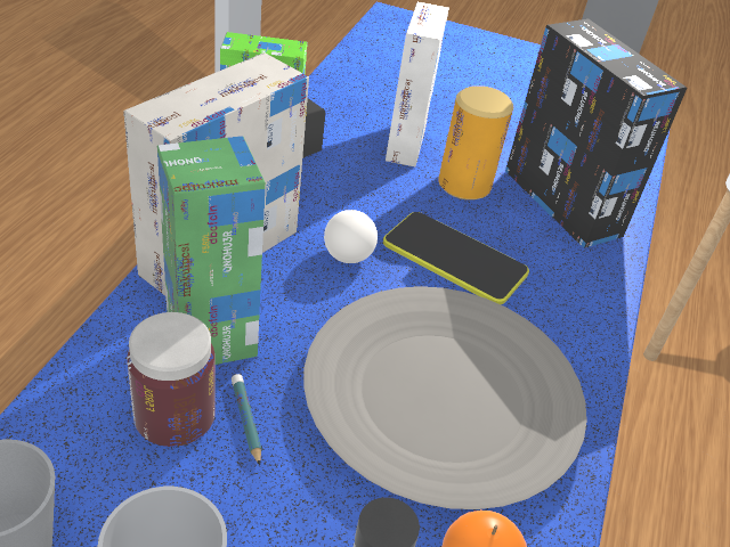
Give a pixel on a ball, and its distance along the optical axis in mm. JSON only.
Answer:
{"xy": [350, 236], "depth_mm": 852}

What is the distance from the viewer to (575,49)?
2.929 feet

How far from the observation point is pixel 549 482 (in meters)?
0.690

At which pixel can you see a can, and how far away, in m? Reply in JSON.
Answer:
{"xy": [475, 141], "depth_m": 0.942}

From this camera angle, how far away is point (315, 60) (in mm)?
2536

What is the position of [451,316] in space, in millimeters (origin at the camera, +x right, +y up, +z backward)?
(86, -43, -833)

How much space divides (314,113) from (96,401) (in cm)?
44.9

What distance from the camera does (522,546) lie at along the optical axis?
23.93 inches

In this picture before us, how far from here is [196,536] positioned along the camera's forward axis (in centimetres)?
58.3

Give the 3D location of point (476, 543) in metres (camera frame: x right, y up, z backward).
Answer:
(0.080, -0.194, -0.598)

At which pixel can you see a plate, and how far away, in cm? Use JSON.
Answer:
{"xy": [445, 398], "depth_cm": 76.3}

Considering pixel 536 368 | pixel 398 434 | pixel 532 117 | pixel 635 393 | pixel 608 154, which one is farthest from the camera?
pixel 635 393

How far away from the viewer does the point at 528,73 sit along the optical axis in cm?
126.0

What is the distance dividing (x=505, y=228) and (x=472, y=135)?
0.382 ft

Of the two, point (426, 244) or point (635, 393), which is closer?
point (426, 244)

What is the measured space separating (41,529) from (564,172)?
0.665 m

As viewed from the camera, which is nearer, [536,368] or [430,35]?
[536,368]

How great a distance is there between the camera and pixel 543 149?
979mm

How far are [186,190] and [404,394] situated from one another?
28.0cm

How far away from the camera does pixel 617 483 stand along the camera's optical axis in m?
1.505
